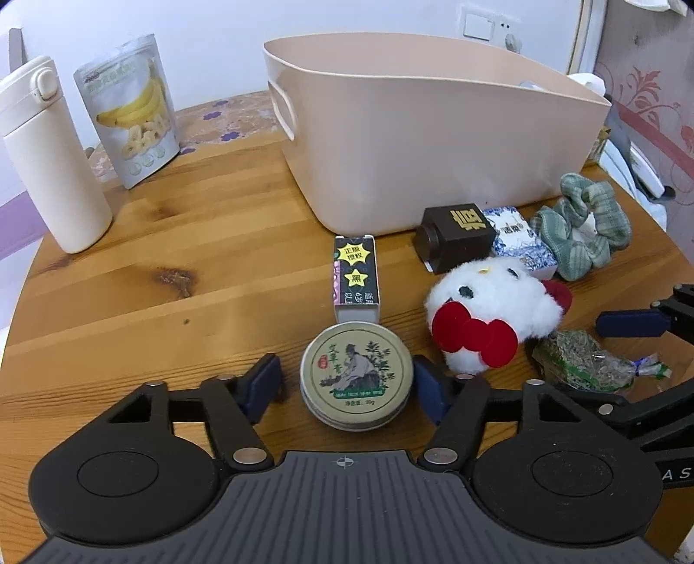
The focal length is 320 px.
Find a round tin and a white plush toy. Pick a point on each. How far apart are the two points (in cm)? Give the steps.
Round tin: at (358, 367), depth ~ 13.7 cm
White plush toy: at (485, 306), depth ~ 13.5 cm
Difference in the image plane ~ 6.3 cm
Depth difference = 13.7 - 13.5 = 0.2 cm
Straight-line distance = sqrt(difference in the image plane**2 + depth difference**2) = sqrt(6.3**2 + 0.2**2) = 6.3 cm
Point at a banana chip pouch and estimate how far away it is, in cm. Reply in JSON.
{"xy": [124, 90], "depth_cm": 22.7}
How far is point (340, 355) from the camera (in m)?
0.140
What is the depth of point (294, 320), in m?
0.184
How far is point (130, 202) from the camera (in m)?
0.268
